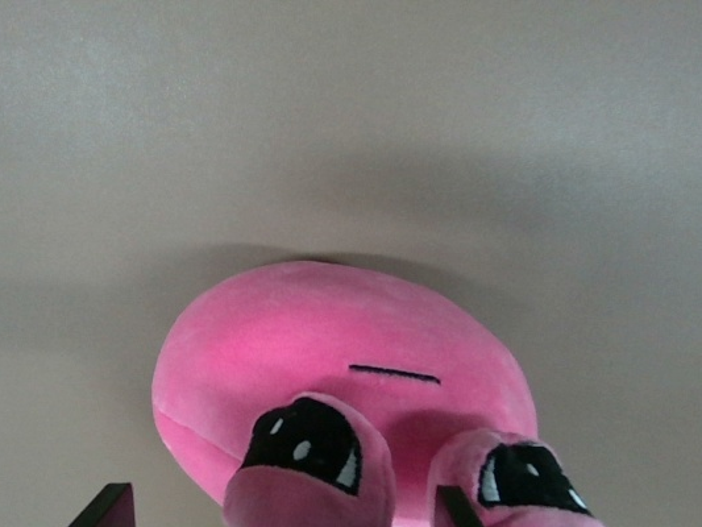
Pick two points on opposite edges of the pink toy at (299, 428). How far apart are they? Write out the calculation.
True span ~ 15.8 cm
Edge pixels: (160, 432), (535, 423)
Apparent span = sqrt((535 - 160)**2 + (432 - 423)**2) = 375 px
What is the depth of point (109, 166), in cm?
27.1
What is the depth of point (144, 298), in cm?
29.7
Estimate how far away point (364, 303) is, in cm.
19.9
